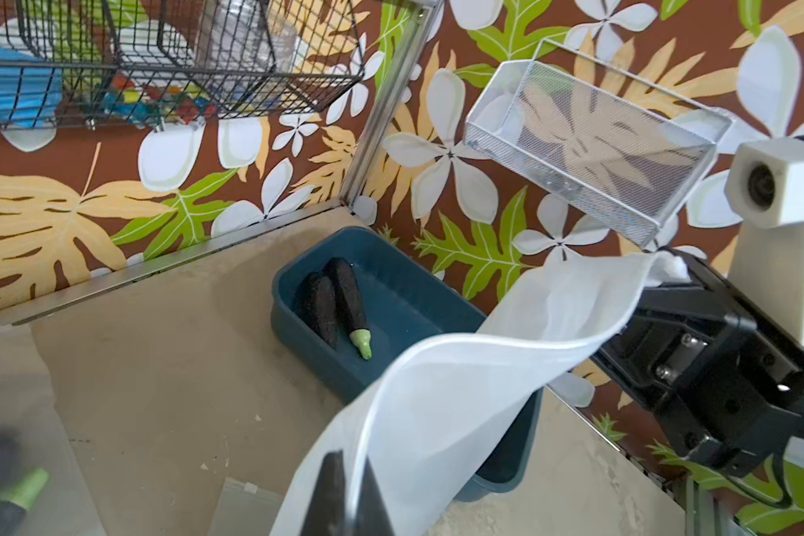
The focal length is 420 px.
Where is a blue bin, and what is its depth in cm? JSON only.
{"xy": [417, 309], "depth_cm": 66.4}
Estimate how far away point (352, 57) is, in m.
0.65
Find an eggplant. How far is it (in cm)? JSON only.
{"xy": [338, 271], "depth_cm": 62.2}
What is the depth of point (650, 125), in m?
0.56
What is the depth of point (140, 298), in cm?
50.9
